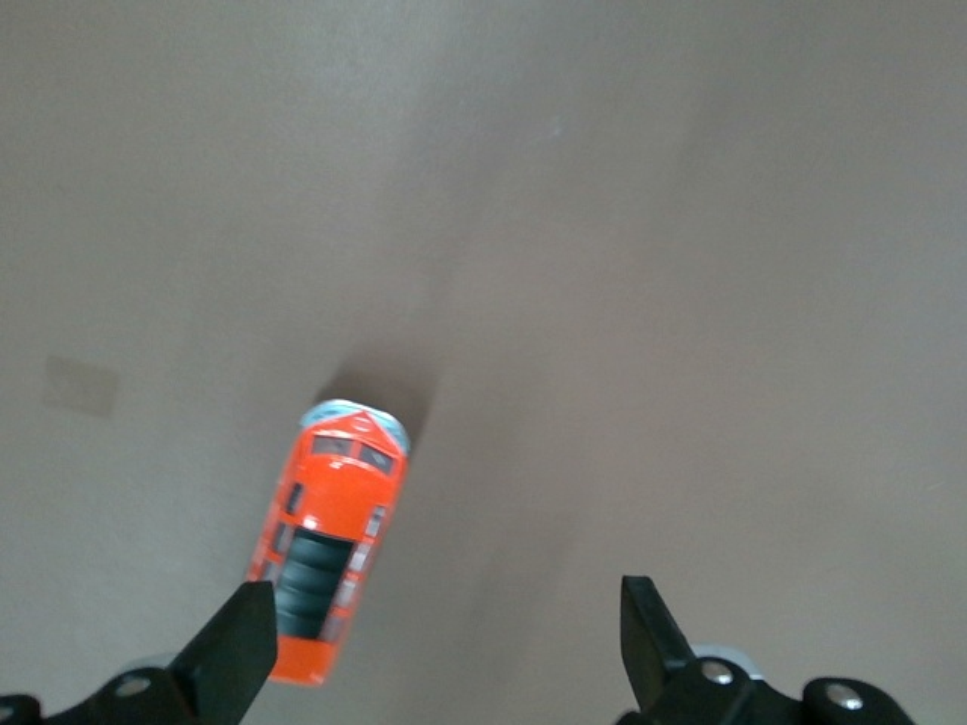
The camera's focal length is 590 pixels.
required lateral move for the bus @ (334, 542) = left
